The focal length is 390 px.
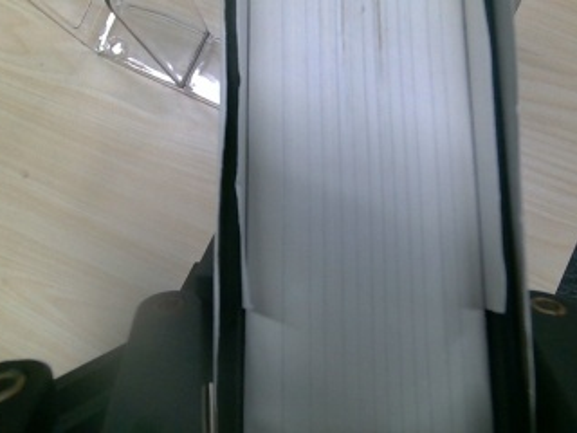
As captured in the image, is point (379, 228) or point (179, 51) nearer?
point (379, 228)

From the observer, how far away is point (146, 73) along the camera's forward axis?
29.4 cm

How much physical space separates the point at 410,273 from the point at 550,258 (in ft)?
0.883

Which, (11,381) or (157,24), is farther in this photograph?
(157,24)

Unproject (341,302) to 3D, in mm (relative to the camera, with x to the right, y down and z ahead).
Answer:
(9, 14, 62)

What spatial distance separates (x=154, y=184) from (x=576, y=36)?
1.059 feet

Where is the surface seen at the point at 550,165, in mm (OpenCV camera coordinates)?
(187, -37, 273)

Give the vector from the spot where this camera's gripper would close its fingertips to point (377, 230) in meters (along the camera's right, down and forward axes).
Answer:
(0.003, -0.004, -0.049)

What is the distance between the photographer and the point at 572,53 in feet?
0.893

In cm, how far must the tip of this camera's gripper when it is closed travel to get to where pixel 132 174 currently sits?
22.7

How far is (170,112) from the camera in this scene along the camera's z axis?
0.962 ft

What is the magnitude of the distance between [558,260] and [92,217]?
341 millimetres

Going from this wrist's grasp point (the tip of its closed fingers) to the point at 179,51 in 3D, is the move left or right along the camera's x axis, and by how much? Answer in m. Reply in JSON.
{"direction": "left", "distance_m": 0.092}

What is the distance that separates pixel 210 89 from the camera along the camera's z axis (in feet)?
0.954

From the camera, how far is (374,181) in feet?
0.209

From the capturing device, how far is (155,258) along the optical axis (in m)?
0.294

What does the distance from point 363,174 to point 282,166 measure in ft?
0.044

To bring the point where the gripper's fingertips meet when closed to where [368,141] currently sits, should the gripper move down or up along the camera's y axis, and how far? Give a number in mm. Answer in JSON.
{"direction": "up", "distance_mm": 19}

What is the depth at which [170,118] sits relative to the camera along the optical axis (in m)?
0.293

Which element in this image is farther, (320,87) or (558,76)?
(558,76)

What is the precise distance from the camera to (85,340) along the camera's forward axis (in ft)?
0.979

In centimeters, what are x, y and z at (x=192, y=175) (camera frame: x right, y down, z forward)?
(-7.1, -3.0, 29.2)

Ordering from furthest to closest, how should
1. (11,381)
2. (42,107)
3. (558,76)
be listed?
(42,107) > (558,76) > (11,381)

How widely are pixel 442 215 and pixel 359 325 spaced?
22 millimetres

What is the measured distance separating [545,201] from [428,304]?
0.266 m

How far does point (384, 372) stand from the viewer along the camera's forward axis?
61mm

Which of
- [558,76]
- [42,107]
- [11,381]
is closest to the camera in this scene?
[11,381]
